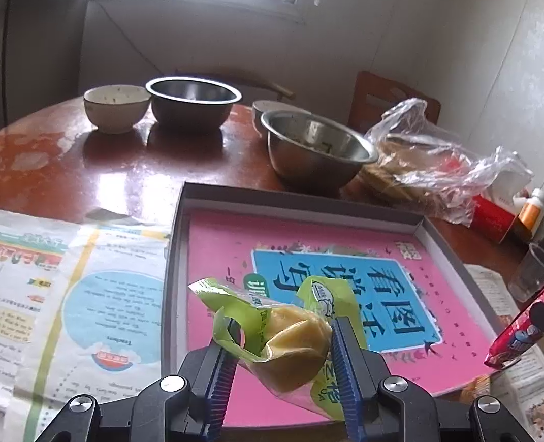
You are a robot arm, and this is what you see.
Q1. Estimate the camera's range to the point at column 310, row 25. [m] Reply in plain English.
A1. The point at column 310, row 25 is at a depth of 1.139 m.

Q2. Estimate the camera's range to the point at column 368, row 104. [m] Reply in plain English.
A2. The point at column 368, row 104 is at a depth of 1.161 m.

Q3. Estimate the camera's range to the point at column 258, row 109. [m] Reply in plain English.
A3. The point at column 258, row 109 is at a depth of 0.503 m.

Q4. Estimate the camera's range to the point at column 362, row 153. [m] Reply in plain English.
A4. The point at column 362, row 153 is at a depth of 0.448 m.

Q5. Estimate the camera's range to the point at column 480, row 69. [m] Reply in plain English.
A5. The point at column 480, row 69 is at a depth of 0.941 m.

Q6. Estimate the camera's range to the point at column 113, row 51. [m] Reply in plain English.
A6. The point at column 113, row 51 is at a depth of 1.043 m.

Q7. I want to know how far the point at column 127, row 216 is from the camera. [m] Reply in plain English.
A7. From the viewpoint of this photo, the point at column 127, row 216 is 0.291 m away.

